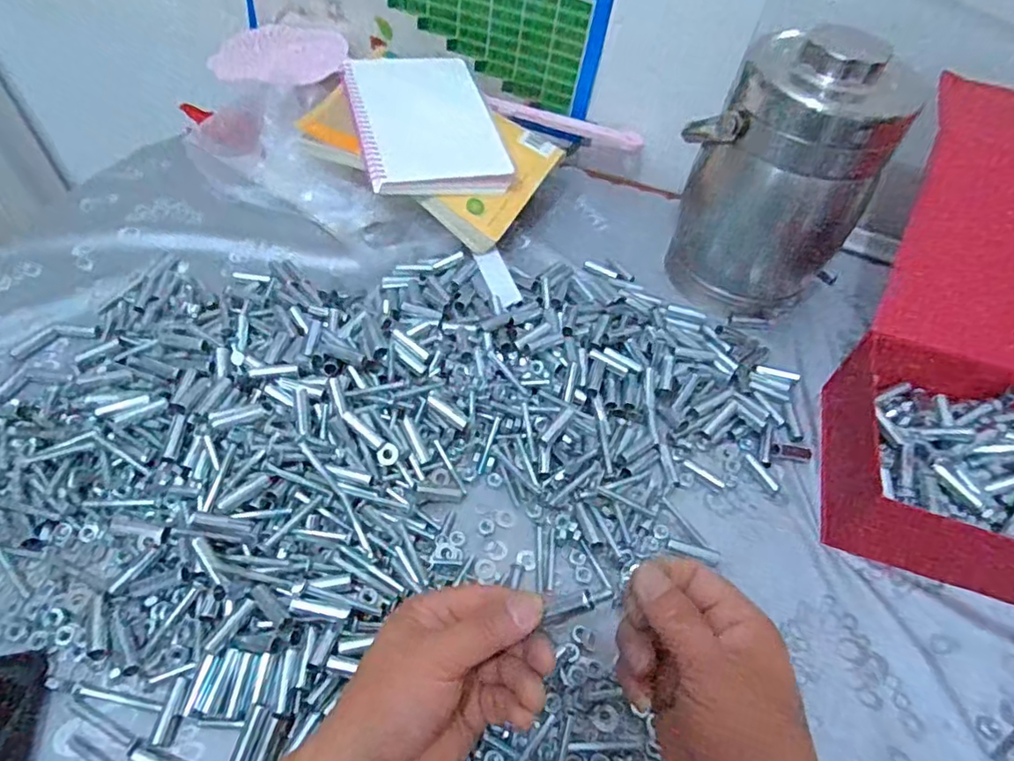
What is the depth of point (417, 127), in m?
0.645
